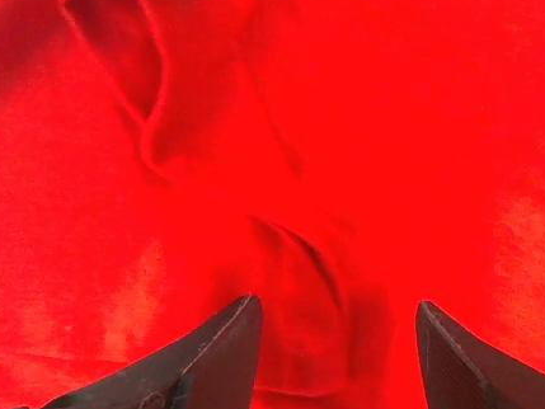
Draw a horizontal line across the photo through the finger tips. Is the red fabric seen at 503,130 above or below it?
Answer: above
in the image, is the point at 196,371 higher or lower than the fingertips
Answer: lower
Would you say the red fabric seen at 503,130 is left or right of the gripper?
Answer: right
